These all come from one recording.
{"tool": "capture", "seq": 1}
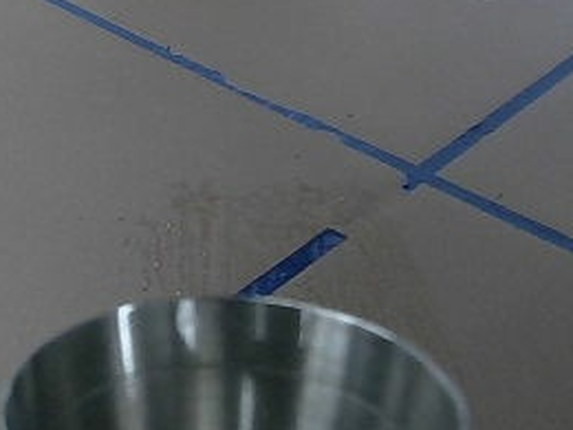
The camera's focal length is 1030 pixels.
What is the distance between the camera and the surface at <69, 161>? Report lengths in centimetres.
50.4 centimeters, roughly.
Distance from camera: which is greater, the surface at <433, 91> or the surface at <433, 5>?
The surface at <433, 5> is further.
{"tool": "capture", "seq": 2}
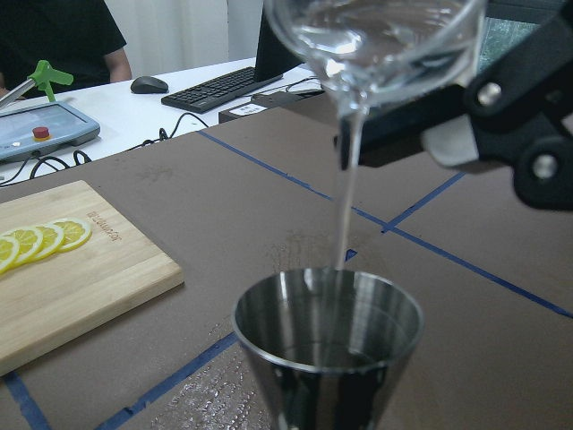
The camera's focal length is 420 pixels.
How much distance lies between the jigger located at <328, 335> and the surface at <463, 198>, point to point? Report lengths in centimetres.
The distance is about 50.3 centimeters.
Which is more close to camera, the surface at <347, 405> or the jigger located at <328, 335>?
Pretty sure it's the surface at <347, 405>.
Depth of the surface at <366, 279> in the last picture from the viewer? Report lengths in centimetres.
Somewhere near 13.2 centimeters.
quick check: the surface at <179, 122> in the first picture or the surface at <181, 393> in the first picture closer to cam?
The surface at <181, 393> in the first picture, it seems.
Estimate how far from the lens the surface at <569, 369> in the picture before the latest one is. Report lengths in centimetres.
The depth is 42.8 centimeters.
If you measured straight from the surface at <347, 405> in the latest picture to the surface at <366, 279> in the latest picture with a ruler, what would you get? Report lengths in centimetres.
Approximately 4.5 centimeters.
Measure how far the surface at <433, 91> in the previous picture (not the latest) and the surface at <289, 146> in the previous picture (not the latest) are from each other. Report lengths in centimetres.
~11.2 centimeters
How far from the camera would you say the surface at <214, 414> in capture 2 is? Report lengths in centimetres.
It's roughly 30.0 centimeters from the lens.
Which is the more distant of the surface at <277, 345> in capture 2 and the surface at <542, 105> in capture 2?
I'd go with the surface at <277, 345> in capture 2.
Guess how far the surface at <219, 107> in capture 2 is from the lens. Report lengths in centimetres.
Estimated at 114.6 centimeters.
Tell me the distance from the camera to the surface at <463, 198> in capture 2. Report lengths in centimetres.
About 58.2 centimeters.
